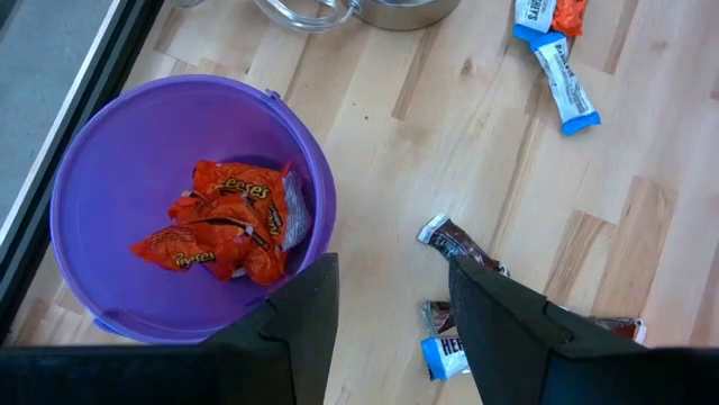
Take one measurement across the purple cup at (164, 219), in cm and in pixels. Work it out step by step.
True span ≈ 14.8 cm
Edge pixels: (73, 290), (296, 117)
Apparent span = √((296 - 73)² + (290 - 117)²) = 282 px
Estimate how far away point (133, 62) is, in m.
0.316
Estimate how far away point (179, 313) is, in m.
0.222
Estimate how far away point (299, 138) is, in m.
0.199
